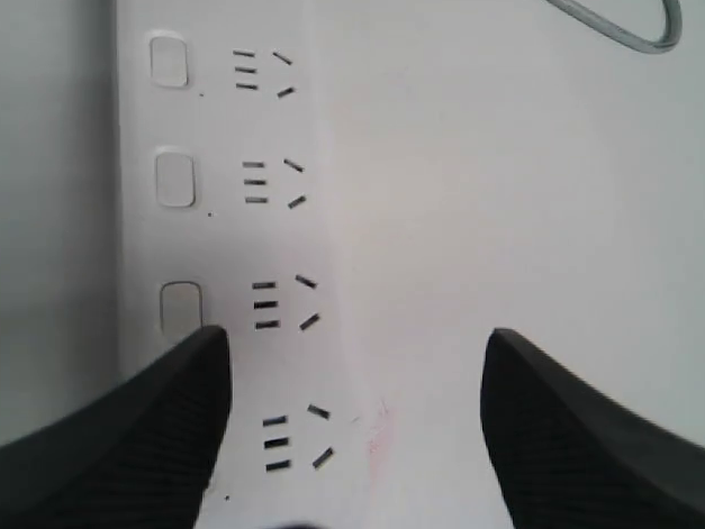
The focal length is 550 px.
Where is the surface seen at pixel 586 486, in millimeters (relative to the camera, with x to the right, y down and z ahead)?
(31, 29, 75)

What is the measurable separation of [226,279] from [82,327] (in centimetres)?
4.9

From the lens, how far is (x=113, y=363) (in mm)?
181

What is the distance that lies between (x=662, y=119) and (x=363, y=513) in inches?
11.68

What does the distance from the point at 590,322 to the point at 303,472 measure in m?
0.17

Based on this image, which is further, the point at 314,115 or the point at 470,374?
the point at 470,374

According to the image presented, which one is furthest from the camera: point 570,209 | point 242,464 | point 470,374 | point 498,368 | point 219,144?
point 570,209

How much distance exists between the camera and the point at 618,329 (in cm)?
28.2

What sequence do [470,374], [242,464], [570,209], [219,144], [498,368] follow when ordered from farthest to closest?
[570,209]
[470,374]
[219,144]
[242,464]
[498,368]

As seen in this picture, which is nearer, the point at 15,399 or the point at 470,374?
the point at 15,399

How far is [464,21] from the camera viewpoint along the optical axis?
286 mm

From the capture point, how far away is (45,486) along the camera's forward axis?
5.8cm

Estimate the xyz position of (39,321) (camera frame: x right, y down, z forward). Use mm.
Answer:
(-97, 18, 174)

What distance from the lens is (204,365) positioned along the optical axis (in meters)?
0.10

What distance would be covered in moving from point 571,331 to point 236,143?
0.18 m

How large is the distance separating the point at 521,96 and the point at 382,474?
0.659ft

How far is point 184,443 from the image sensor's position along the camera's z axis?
3.69 inches

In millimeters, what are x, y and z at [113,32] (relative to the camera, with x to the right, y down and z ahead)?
(-81, -79, 187)

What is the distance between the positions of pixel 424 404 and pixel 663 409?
0.14m

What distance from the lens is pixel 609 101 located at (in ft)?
1.05

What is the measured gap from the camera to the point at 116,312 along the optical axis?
0.603 ft

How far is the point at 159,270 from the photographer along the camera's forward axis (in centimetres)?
16.6

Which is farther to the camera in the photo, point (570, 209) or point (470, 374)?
point (570, 209)
